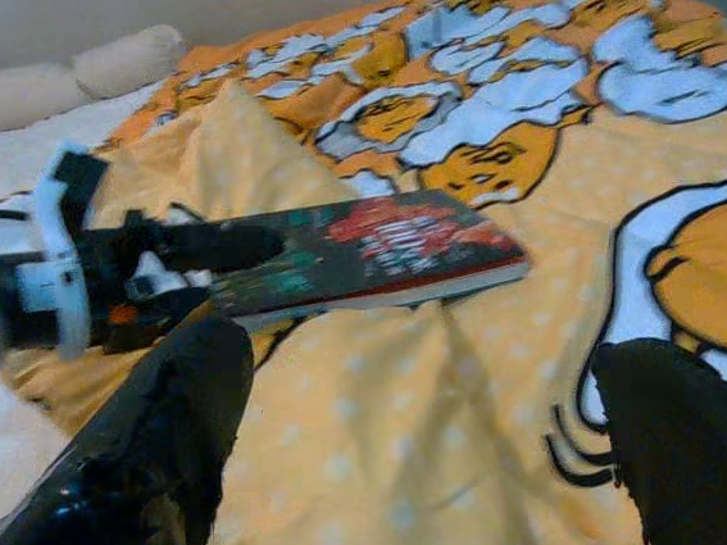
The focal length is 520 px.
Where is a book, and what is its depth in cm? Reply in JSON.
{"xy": [408, 249], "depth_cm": 35.0}
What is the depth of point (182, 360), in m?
0.08
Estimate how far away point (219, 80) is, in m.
1.01
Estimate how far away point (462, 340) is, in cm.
30.4
